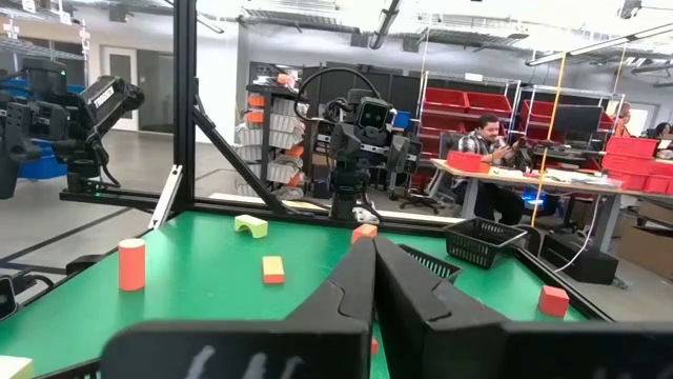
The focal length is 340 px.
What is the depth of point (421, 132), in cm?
452.0
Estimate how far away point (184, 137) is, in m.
0.72
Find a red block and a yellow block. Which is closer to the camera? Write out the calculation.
Red block: pixel (552, 304), depth ≈ 48.4 cm
Yellow block: pixel (246, 221), depth ≈ 65.7 cm
Depths: 48.4 < 65.7
Answer: red block
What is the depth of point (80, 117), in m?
0.65
